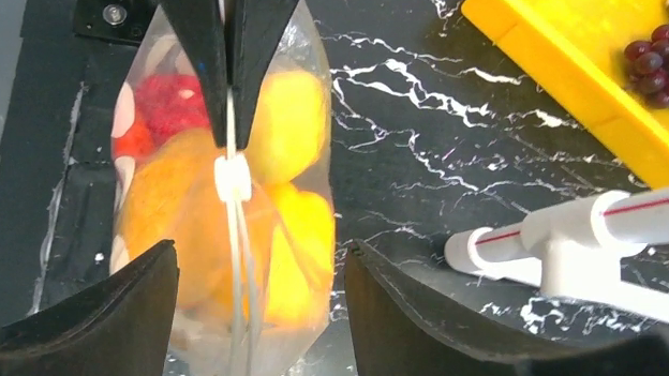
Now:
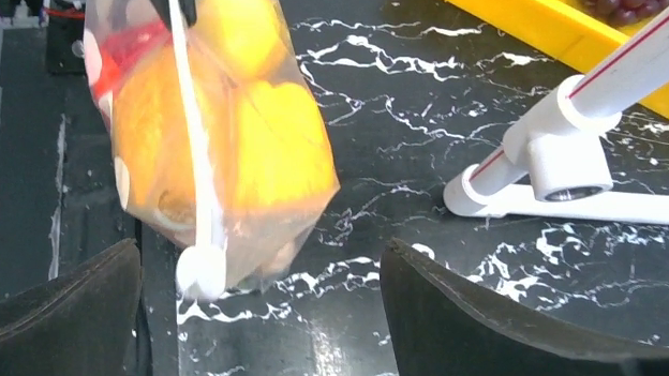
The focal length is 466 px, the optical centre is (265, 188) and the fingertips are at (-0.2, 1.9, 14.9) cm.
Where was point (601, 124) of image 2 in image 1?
[628, 249]
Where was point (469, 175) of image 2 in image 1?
[476, 238]
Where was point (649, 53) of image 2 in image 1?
out of view
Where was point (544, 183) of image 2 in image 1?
[554, 287]
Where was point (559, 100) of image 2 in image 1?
[592, 214]
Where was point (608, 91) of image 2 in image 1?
[647, 226]
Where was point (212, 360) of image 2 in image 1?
[188, 363]
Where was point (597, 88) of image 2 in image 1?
[637, 219]
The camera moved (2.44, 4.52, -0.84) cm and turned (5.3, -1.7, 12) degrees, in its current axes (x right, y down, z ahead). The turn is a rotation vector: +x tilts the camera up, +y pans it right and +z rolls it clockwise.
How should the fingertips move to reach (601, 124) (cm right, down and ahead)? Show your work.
Same point in image 1: (628, 249)
Lens distortion: small
Without the rotation = (628, 249) rotated by (-5.3, 1.7, -12) degrees = (664, 214)
Parallax in y = 214 - 124 = 90 px
Pixels from centre = 214 - 188 = 26 px
Depth = (focal length * move down - pixels from centre * move ahead) / parallax = (466 * 4.52 - 26 * (-0.84)) / 90 = (2106.32 - (-21.84)) / 90 = 2128.16 / 90 = 23.6 cm
Right of the camera ~ 17.2 cm
Down from the camera ~ -3.3 cm
Offset = (right, down, depth) - fingertips = (17.2, -3.3, 23.6) - (-0.2, 1.9, 14.9) = (17.4, -5.2, 8.7) cm
If I closed now, would that point be between the fingertips? no
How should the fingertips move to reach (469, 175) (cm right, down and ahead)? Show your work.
Same point in image 1: (476, 238)
Lens distortion: small
Without the rotation = (476, 238) rotated by (-5.3, 1.7, -12) degrees = (506, 235)
Parallax in y = 235 - 175 = 60 px
Pixels from centre = 235 - 188 = 47 px
Depth = (focal length * move down - pixels from centre * move ahead) / parallax = (466 * 4.52 - 47 * (-0.84)) / 60 = (2106.32 - (-39.48)) / 60 = 2145.8 / 60 = 35.8 cm
Right of the camera = (x - centre x) * depth / focal length = (469 - 265) * 35.8 / 466 = 15.7 cm
Down from the camera = (y - centre y) * depth / focal length = (175 - 188) * 35.8 / 466 = -1.0 cm
Offset = (right, down, depth) - fingertips = (15.7, -1.0, 35.8) - (-0.2, 1.9, 14.9) = (15.9, -2.9, 20.9) cm
If I closed now, would that point be between the fingertips? no
